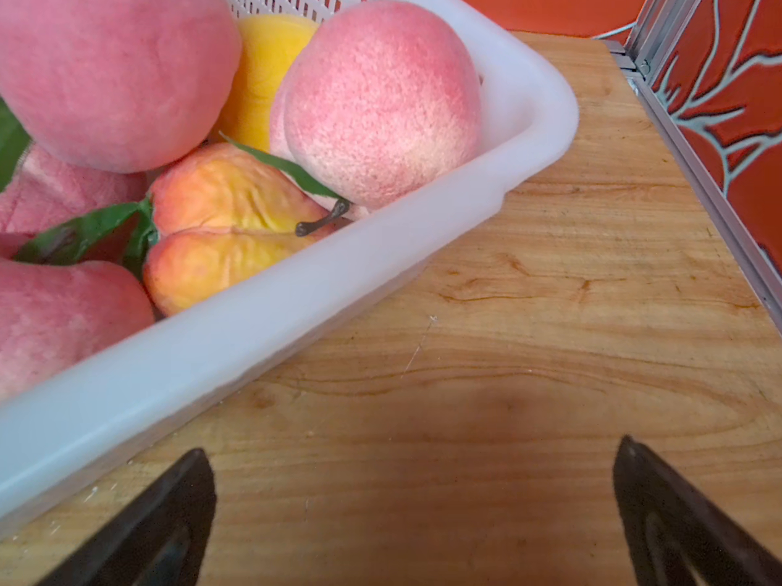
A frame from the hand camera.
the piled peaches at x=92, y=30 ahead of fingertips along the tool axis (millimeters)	53
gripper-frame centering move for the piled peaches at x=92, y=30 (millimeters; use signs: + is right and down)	-84, -84
